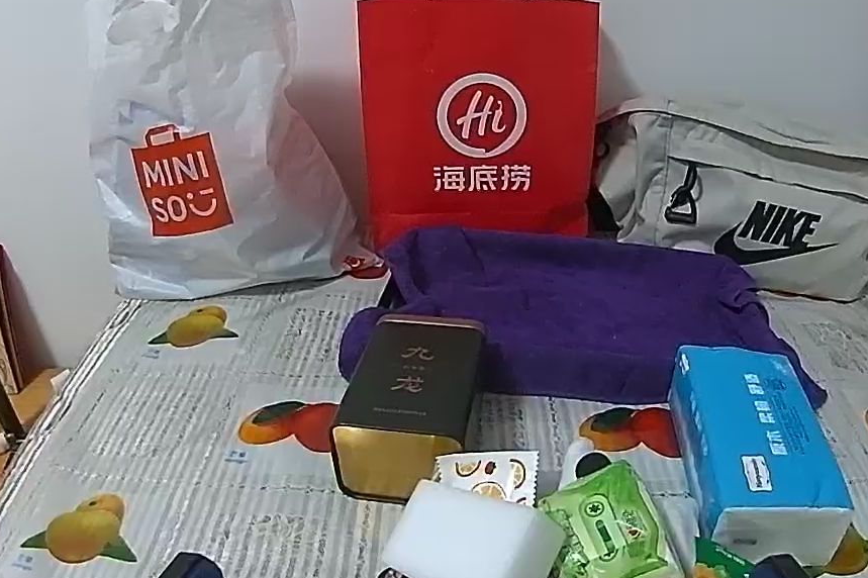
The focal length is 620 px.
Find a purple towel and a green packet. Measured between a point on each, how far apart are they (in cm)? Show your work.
Purple towel: pixel (589, 320), depth ≈ 55.2 cm
Green packet: pixel (617, 571), depth ≈ 27.0 cm
Offset in the image plane ≈ 14.5 cm
Depth offset = 55.2 - 27.0 = 28.2 cm
Straight-line distance = sqrt(offset in the image plane^2 + depth offset^2) = sqrt(14.5^2 + 28.2^2) = 31.7 cm
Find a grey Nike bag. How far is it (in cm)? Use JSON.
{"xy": [797, 201], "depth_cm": 57.4}
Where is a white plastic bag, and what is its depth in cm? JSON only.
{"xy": [219, 192], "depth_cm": 48.7}
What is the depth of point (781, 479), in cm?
32.4
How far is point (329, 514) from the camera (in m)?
0.373
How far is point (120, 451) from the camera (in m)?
0.402
